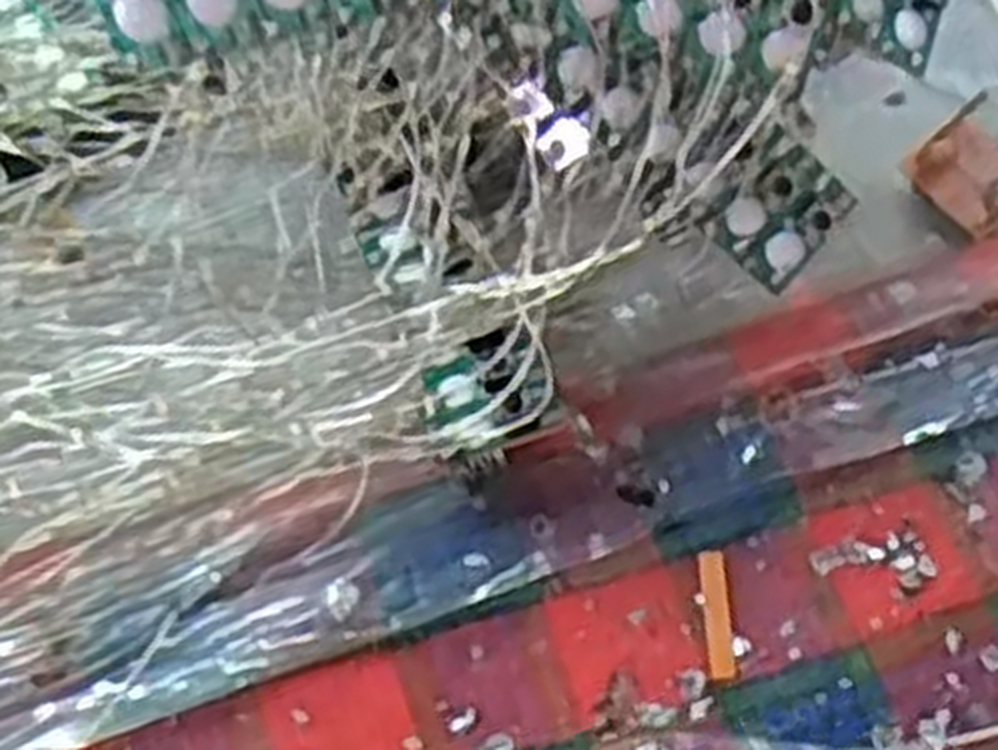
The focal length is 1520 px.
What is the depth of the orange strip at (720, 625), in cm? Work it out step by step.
Endpoints: (710, 551), (725, 683)
True size ≈ 2.1 cm
Apparent size = √((725 − 710)² + (683 − 551)²) = 133 px
Distance from the camera = focal length × true size ÷ apparent size = 1520 × 2.1 ÷ 133 = 24.0 cm
